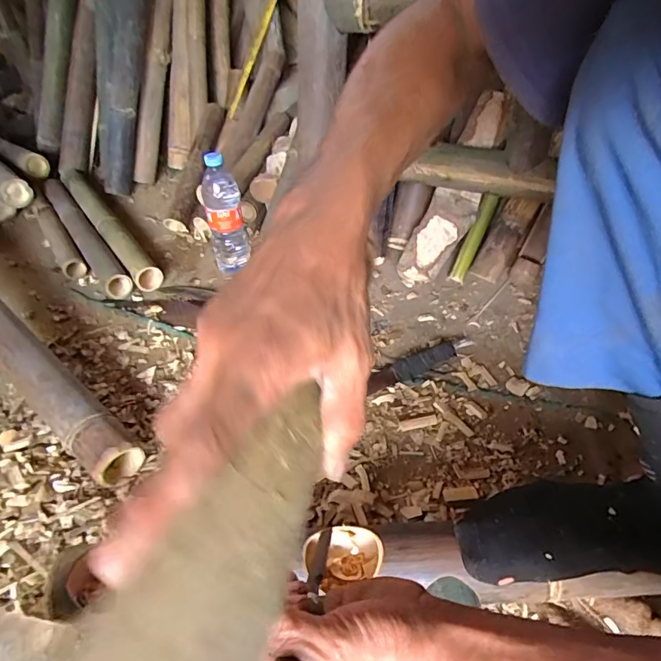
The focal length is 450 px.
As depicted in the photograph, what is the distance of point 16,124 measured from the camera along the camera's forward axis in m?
1.509

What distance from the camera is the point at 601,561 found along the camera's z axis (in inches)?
15.43

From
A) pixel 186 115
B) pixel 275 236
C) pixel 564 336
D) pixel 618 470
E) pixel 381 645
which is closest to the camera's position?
pixel 275 236

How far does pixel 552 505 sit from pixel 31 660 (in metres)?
0.463

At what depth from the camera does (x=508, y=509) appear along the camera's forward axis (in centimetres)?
44.1

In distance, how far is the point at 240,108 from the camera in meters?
1.216

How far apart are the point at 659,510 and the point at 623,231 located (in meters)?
0.255

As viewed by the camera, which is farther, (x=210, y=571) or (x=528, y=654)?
(x=528, y=654)

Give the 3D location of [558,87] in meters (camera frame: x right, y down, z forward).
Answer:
(0.146, -0.156, 0.288)

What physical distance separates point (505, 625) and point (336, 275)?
0.799ft

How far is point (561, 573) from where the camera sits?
397mm

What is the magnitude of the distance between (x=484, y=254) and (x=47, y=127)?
1.314m

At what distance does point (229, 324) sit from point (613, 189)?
22.1 cm

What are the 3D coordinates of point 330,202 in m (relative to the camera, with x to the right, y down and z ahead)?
(0.000, -0.070, 0.246)

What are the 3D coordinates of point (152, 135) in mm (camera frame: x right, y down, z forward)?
(-479, -524, 1210)

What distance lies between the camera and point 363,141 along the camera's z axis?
0.854 ft

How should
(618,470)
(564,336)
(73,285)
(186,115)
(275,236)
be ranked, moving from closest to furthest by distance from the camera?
(275,236), (564,336), (618,470), (73,285), (186,115)

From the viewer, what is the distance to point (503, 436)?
602 millimetres

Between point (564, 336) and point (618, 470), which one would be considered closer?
point (564, 336)

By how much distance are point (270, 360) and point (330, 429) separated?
51mm

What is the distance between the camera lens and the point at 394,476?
0.578 metres

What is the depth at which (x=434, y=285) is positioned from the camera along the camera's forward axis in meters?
0.827

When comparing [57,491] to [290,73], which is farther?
[290,73]
